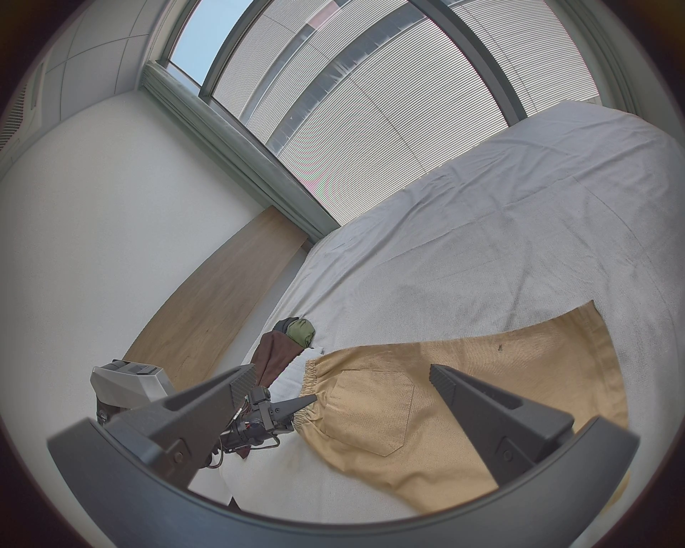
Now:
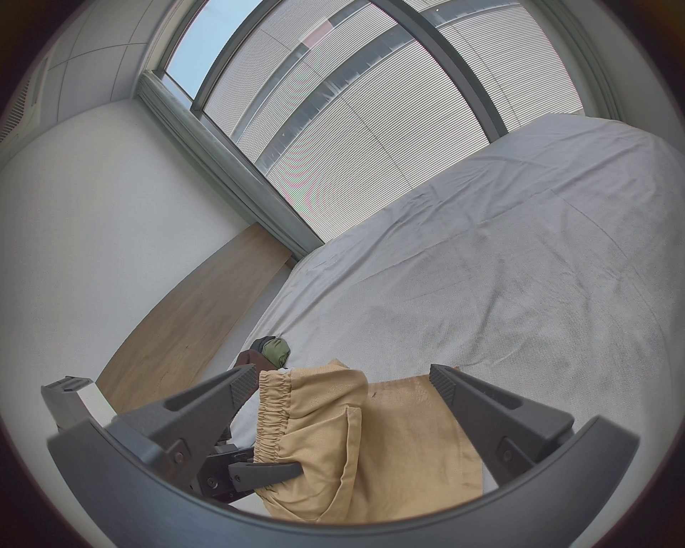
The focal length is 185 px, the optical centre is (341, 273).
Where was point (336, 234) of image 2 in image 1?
[352, 217]
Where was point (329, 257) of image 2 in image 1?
[347, 239]
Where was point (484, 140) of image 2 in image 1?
[502, 123]
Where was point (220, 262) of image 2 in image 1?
[237, 246]
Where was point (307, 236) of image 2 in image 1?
[322, 218]
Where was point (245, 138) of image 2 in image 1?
[254, 122]
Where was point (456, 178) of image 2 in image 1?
[478, 161]
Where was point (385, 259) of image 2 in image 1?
[410, 240]
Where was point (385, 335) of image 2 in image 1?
[416, 312]
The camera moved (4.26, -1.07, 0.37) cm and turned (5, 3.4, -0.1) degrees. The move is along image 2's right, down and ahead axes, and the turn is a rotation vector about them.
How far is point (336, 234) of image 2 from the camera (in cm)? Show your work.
Same point in image 1: (352, 217)
Lens distortion: small
Without the rotation = (352, 217) rotated by (-5, -3.4, 0.1) degrees = (341, 234)
Parallax in x = 341 - 336 = 5 px, too small to triangulate
Depth ≈ 137.4 cm
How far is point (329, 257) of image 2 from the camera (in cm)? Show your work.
Same point in image 1: (347, 239)
Lens distortion: small
Without the rotation = (347, 239) rotated by (-5, -3.4, 0.1) degrees = (336, 255)
Parallax in x = 336 - 329 = 7 px, too small to triangulate
Depth ≈ 99.7 cm
